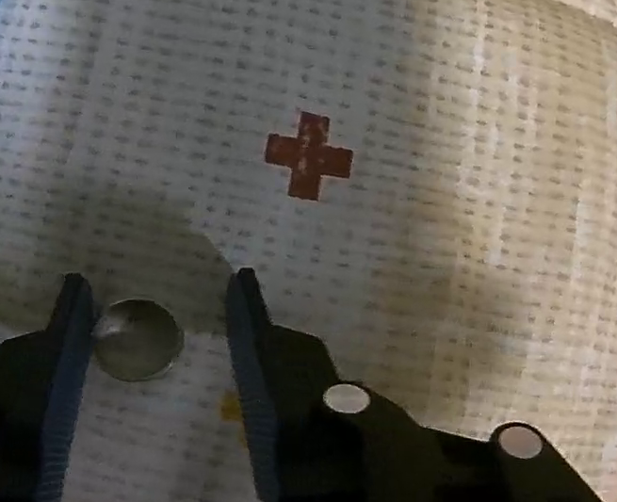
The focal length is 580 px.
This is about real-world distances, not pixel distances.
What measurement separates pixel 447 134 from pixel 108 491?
0.113m

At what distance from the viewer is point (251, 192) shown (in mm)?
129

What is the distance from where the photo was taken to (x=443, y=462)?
0.265ft

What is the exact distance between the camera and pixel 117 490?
0.116 metres

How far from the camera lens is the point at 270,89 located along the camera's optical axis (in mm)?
132

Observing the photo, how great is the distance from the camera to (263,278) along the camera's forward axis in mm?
126

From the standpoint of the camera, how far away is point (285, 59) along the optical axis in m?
0.134

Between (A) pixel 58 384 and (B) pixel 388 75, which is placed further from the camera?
(B) pixel 388 75

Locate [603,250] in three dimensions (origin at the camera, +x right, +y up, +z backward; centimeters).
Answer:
(7.9, -0.3, -14.1)

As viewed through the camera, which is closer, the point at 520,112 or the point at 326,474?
the point at 326,474

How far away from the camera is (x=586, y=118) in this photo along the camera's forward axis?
144 millimetres

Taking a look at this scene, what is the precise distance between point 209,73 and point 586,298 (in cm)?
11.1

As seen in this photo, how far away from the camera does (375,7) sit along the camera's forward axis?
0.453ft

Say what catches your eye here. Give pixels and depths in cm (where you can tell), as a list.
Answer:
- mat (451, 10): 14.1 cm
- round silver ring (140, 339)

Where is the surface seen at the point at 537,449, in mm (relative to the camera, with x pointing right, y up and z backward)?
(36, -30, -79)

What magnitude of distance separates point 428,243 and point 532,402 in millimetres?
48

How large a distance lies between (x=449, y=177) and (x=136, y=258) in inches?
2.95

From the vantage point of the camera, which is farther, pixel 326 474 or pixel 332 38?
pixel 332 38
